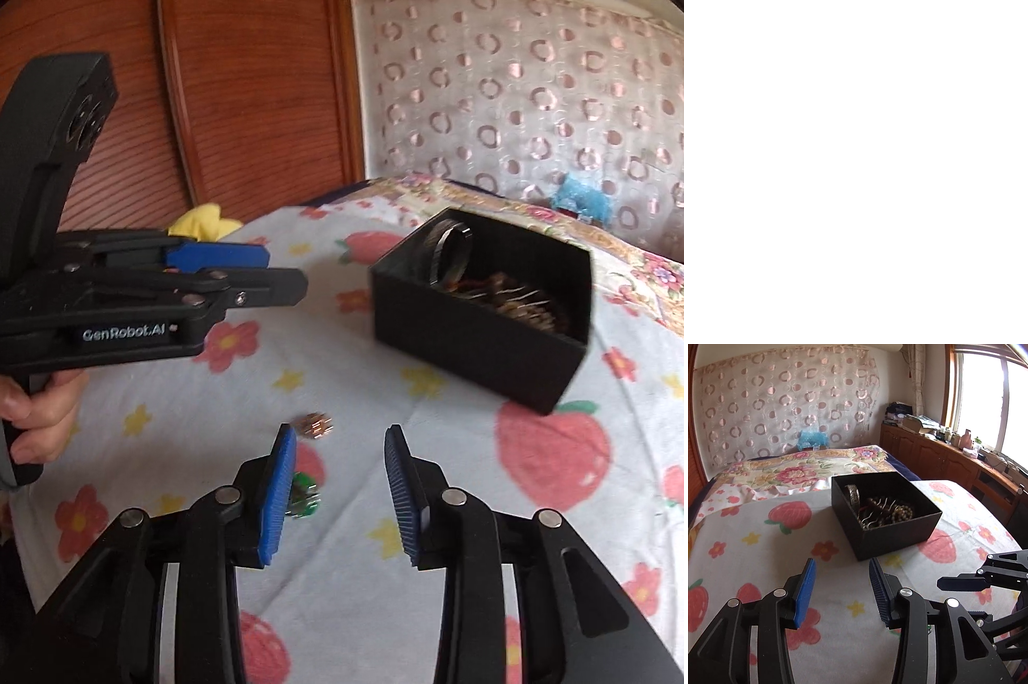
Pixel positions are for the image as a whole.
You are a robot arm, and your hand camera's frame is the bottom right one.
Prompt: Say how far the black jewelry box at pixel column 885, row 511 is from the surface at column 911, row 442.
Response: 174.1 cm

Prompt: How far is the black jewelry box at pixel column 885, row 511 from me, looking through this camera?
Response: 24.5 cm

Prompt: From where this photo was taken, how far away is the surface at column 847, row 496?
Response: 22.4 cm

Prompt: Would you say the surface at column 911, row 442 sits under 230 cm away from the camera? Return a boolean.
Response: True

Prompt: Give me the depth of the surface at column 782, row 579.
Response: 16.4 cm

